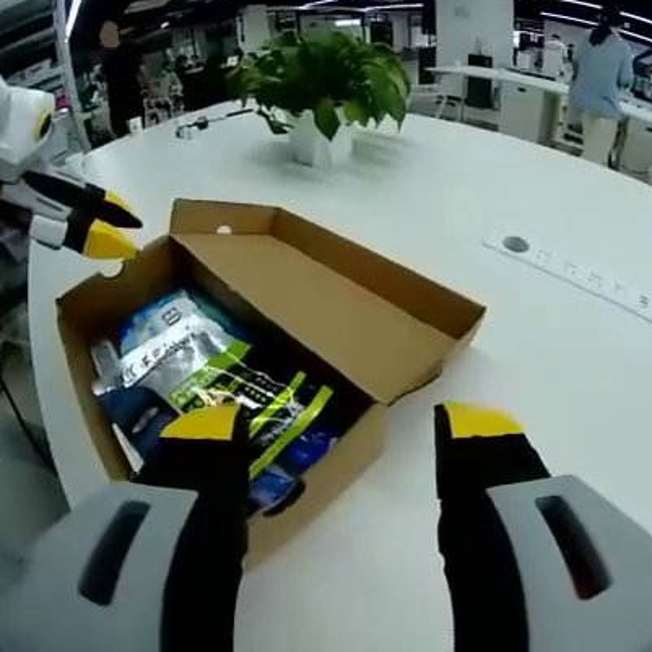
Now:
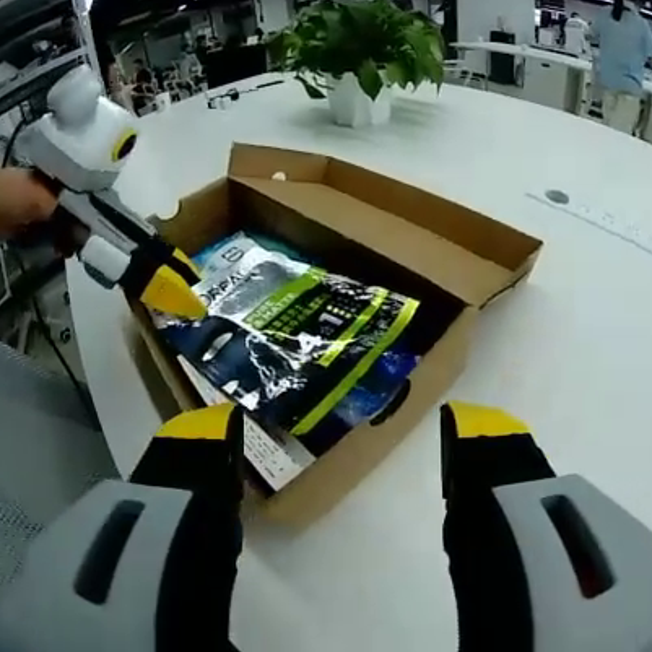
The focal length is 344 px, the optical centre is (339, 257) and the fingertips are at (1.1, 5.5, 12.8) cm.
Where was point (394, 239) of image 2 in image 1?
[329, 308]
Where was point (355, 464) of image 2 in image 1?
[269, 538]
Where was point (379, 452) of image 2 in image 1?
[295, 526]
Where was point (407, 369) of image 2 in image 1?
[318, 456]
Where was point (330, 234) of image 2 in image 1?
[254, 312]
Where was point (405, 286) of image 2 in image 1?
[321, 374]
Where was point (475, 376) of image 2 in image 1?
[398, 455]
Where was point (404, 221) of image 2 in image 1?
[347, 281]
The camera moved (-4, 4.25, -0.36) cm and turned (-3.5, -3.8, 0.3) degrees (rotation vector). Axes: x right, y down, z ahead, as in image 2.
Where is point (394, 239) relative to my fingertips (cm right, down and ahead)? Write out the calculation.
Same point in image 1: (329, 308)
Lens distortion: small
Without the rotation = (329, 308) rotated by (3.5, 3.8, -0.3) degrees = (352, 287)
Shift in y = 287 − 239 = 48 px
Pixels from centre = 287 − 257 = 30 px
Depth = (focal length × move down − pixels from centre × move ahead) ÷ shift = (344 × 4.25 − 30 × (-0.36)) ÷ 48 = (1462 − (-10.8)) ÷ 48 = 1472.8 ÷ 48 = 30.7 cm
Right of the camera = (x − centre x) × depth ÷ focal length = (394 − 339) × 30.7 ÷ 344 = 4.9 cm
Down from the camera = (y − centre y) × depth ÷ focal length = (239 − 257) × 30.7 ÷ 344 = -1.6 cm
From the fingertips = (right, down, depth) − fingertips = (4.9, -1.6, 30.7) − (1.1, 5.5, 12.8) = (3.8, -7.1, 17.9) cm
Is that point where the fingertips would close? no
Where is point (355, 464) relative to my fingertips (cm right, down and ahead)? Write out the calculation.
Same point in image 1: (269, 538)
Lens distortion: too large to triangulate
Depth ≈ 16.0 cm
Right of the camera ≈ 0.8 cm
Down from the camera ≈ 11.1 cm
From the fingertips = (right, down, depth) − fingertips = (0.8, 11.1, 16.0) − (1.1, 5.5, 12.8) = (-0.3, 5.6, 3.2) cm
Is that point where the fingertips would close? no
